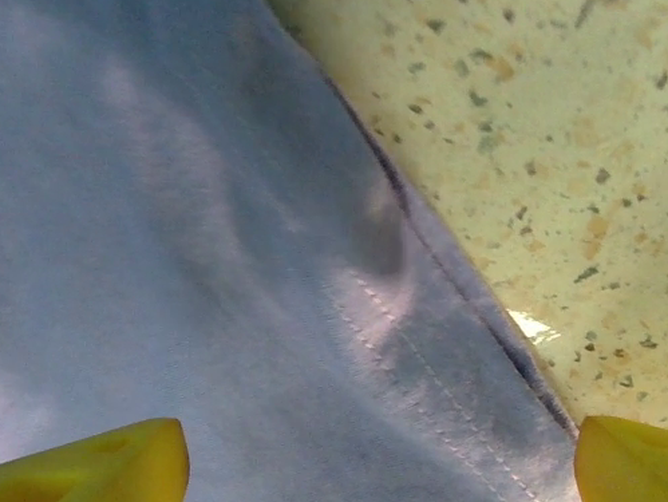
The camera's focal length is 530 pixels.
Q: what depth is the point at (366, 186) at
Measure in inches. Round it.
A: 4in.
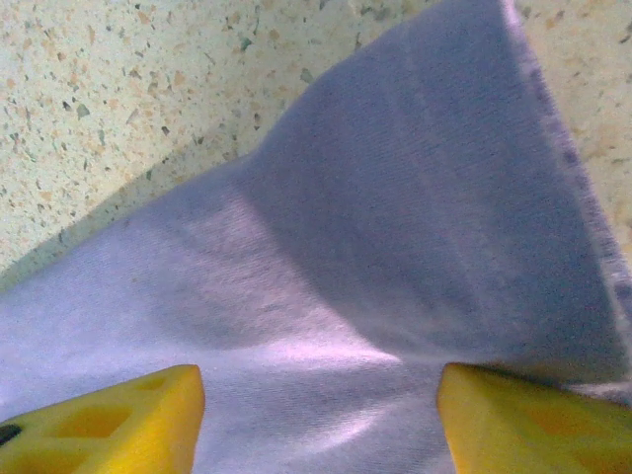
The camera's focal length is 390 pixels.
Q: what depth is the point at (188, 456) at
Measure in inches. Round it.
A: 3in.
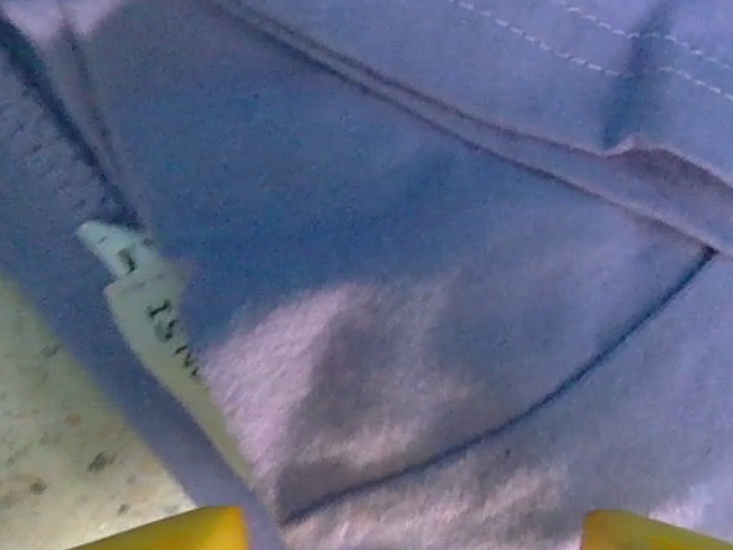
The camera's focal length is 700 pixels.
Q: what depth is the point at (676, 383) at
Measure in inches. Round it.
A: 5in.
